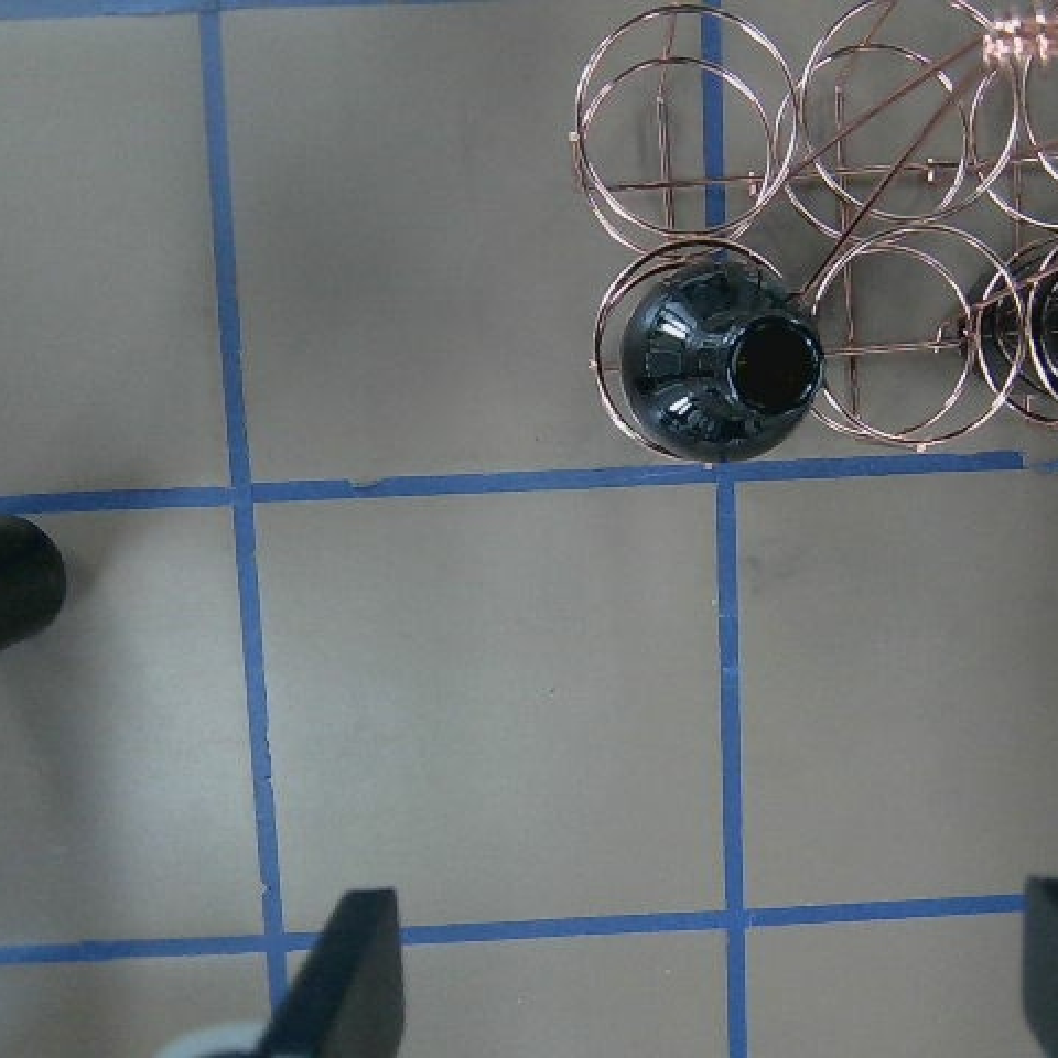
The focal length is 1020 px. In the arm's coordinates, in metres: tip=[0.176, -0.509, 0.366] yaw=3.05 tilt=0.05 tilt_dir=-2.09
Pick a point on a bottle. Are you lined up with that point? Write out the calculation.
Bottle: at (719, 353)
Where the gripper would land: (641, 606)
Error right in the picture ≈ 0.015 m
Error up in the picture ≈ 0.100 m
Picture right, in the arm's axes = (cos(yaw), sin(yaw)) = (cos(3.05), sin(3.05)) = (-0.996, 0.091)
Picture up, in the arm's axes = (-sin(yaw), cos(yaw)) = (-0.091, -0.996)
Move = error right · picture right + error up · picture up = 0.015 · (-0.996, 0.091) + 0.100 · (-0.091, -0.996) = (-0.024, -0.098) m
Target = tip + move = (0.176, -0.509) + (-0.024, -0.098) = (0.152, -0.607) m
Distance to move = √((-0.024)² + (-0.098)²) = 0.101 m
Lined up (within 0.02 m)? 0.101 ≥ 0.02, so no
